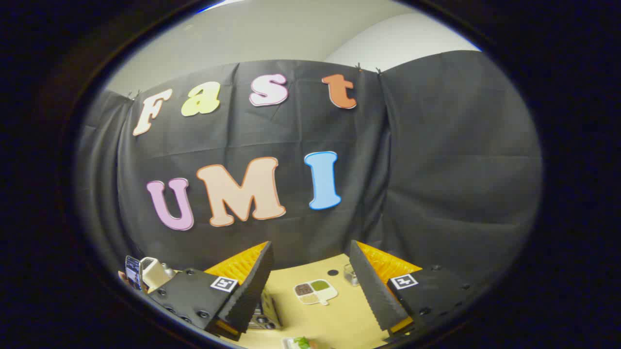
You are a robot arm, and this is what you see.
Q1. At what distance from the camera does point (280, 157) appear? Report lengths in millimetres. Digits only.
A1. 687

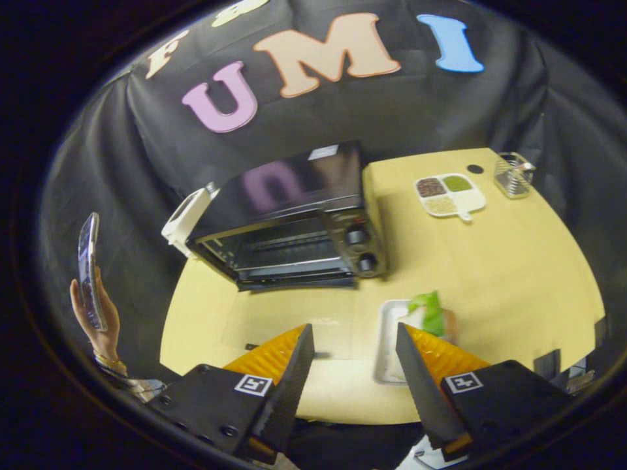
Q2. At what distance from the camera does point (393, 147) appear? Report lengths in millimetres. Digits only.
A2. 630

